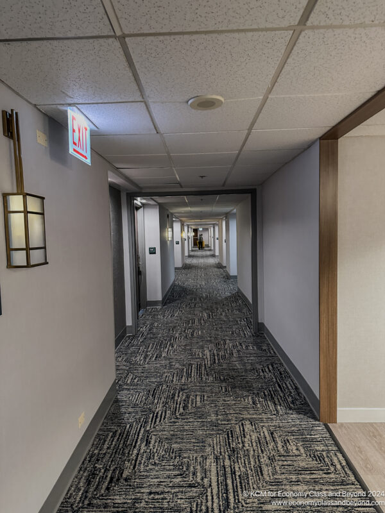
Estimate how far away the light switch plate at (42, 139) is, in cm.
159.7
